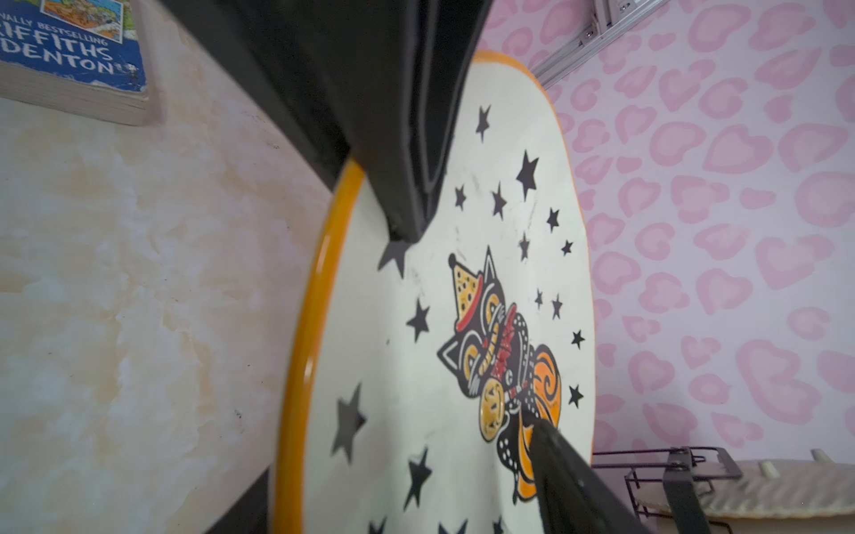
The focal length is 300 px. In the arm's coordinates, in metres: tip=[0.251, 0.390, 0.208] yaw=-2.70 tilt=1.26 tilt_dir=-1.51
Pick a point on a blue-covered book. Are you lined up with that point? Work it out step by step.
Blue-covered book: pixel (69, 45)
Where the gripper would land if it went straight down: (198, 471)
Gap right in the image ≈ -0.171 m
Gap up in the image ≈ 0.220 m
Image right, in the arm's axes = (cos(yaw), sin(yaw)) = (cos(-2.70), sin(-2.70)) = (-0.904, -0.427)
Image up, in the arm's axes = (-sin(yaw), cos(yaw)) = (0.427, -0.904)
Move = gap right × image right + gap up × image up = -0.171 × (-0.904, -0.427) + 0.220 × (0.427, -0.904) = (0.249, -0.126) m
Target = tip + move = (0.251, 0.390) + (0.249, -0.126) = (0.500, 0.264) m
Distance to move = √(0.249² + (-0.126)²) = 0.279 m
Lined up (within 0.02 m)? 0.279 ≥ 0.02, so no
